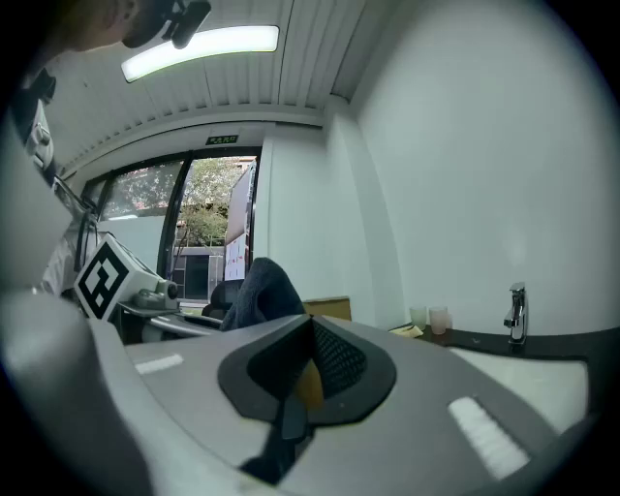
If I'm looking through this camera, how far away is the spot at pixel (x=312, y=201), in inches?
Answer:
44.0 inches
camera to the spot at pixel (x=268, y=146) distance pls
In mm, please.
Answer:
1206 millimeters
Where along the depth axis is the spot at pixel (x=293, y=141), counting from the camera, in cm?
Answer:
127.6 centimeters
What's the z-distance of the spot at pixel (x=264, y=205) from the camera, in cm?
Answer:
103.0 centimeters
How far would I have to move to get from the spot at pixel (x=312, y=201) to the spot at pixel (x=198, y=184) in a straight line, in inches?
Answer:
50.7 inches
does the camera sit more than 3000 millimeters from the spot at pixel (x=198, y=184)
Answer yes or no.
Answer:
no
